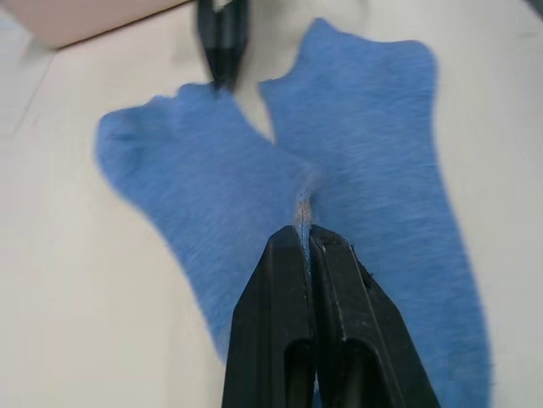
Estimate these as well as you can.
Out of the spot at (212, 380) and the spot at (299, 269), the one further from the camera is the spot at (212, 380).
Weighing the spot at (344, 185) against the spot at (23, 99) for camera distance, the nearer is the spot at (344, 185).
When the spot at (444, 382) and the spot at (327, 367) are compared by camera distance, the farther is the spot at (444, 382).
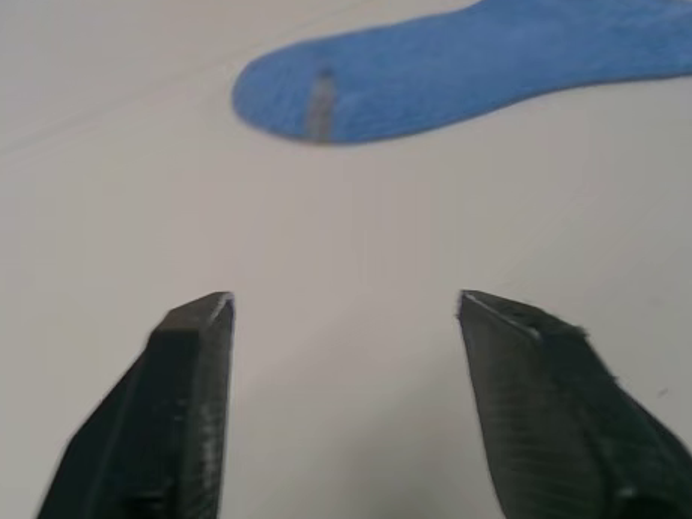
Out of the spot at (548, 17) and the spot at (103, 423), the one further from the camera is the spot at (548, 17).
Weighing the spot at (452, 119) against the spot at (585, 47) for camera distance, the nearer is the spot at (452, 119).
